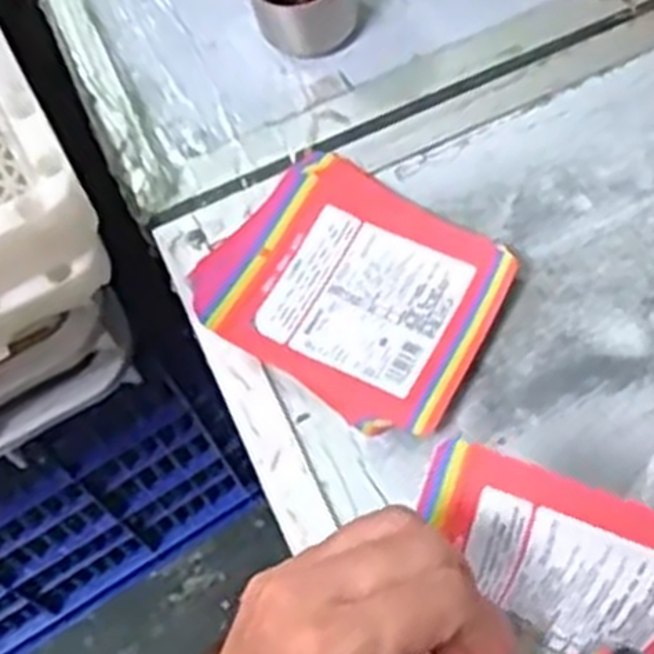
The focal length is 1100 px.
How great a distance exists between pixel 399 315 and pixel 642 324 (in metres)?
0.129

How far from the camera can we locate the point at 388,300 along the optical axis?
57.8 centimetres

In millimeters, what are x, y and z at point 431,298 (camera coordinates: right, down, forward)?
(55, -15, 574)

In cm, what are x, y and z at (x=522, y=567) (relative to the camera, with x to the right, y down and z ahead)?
(7.2, 8.9, 40.3)

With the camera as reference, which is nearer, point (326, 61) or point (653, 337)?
point (653, 337)

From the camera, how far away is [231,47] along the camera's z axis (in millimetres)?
674

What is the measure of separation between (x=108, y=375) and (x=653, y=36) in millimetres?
432

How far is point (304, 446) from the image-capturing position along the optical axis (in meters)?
0.567

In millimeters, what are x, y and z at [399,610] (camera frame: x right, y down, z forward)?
(22, 86, 335)

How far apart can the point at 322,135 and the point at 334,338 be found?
137 millimetres

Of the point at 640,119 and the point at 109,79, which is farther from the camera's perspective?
the point at 109,79

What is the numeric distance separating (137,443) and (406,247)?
1.523ft

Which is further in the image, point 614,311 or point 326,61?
point 326,61

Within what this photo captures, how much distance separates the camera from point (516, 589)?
40.0cm

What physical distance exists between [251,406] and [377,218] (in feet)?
0.402

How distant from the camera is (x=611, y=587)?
0.375 m

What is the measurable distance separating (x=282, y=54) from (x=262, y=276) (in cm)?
15.8

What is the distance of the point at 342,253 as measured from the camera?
0.593 metres

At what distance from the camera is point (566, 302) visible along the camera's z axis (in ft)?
1.899

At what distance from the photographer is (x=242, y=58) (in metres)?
0.669

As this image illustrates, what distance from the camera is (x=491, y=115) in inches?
25.00
